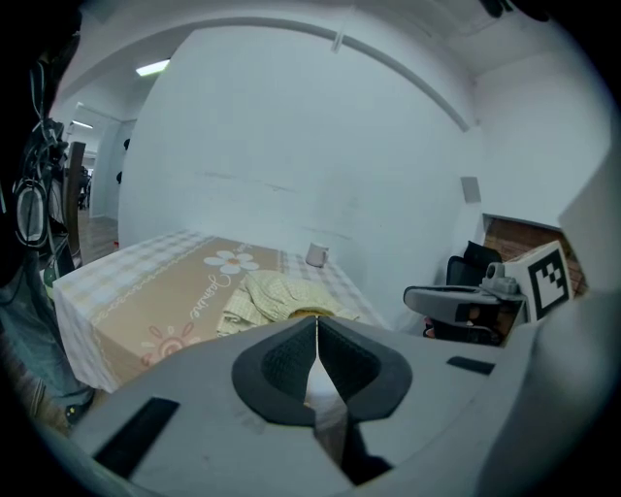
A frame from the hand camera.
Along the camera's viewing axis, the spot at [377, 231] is 76.9 cm out.
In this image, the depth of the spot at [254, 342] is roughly 6.6 cm.
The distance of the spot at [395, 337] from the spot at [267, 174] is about 69.6 cm.
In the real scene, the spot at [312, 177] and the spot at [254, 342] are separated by 68.3 cm, point to point.
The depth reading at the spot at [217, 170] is 54.9 cm.
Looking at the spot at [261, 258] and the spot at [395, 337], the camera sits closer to the spot at [395, 337].
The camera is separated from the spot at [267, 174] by 59.8 cm.
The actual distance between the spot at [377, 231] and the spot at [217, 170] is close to 86.0 cm.
